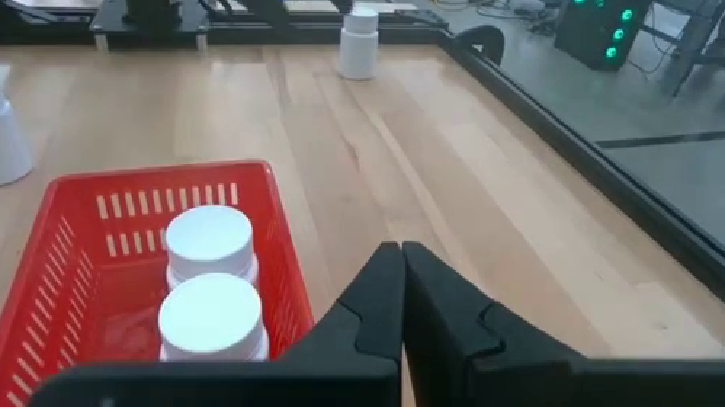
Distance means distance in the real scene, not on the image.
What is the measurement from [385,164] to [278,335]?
0.203 meters

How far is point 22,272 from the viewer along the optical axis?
187 millimetres

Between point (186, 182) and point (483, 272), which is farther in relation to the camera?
point (483, 272)

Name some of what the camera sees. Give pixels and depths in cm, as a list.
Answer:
- basket (111, 223): 25.9 cm

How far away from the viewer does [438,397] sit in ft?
0.249

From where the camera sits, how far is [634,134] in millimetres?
2427

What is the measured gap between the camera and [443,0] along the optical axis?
11.692 feet

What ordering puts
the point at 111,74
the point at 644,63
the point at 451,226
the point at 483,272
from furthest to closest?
the point at 644,63 → the point at 111,74 → the point at 451,226 → the point at 483,272

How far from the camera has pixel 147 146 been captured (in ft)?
1.219

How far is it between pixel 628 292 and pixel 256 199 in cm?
23.1

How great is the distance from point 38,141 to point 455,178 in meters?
0.329

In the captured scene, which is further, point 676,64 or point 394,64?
point 676,64

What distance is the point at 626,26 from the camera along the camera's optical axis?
3069 millimetres

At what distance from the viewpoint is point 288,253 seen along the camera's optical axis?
0.210 meters

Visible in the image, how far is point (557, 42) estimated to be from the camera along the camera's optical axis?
348.4 cm

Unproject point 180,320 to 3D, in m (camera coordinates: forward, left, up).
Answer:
(0.161, 0.062, -0.040)

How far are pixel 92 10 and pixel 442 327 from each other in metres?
0.624

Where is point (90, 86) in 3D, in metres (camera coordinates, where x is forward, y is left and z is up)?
(0.442, 0.259, 0.112)
